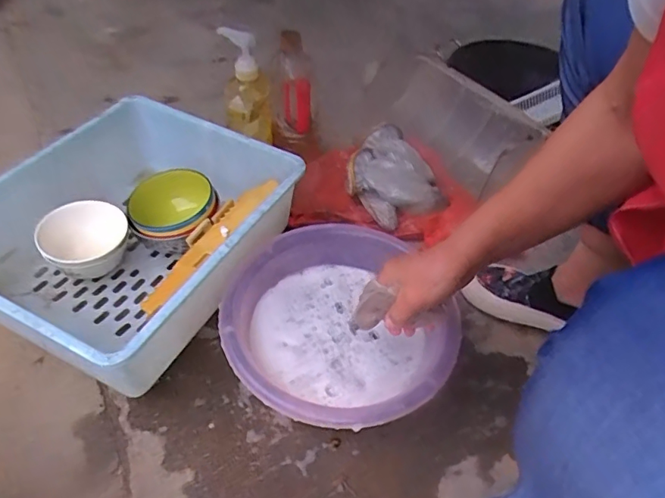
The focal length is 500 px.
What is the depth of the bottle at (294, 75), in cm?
82.0
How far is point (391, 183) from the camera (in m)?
0.848
